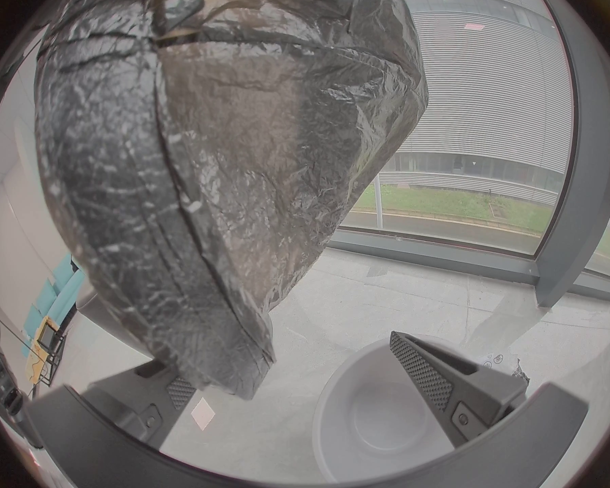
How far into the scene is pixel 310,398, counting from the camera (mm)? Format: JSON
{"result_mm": 340}
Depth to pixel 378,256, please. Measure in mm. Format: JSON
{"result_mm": 616}
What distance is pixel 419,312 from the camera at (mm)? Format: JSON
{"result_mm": 423}
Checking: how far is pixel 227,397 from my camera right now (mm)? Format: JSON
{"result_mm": 373}
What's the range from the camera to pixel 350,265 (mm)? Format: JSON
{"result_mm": 631}
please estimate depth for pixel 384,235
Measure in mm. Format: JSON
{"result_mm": 620}
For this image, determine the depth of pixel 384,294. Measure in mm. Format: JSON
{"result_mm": 503}
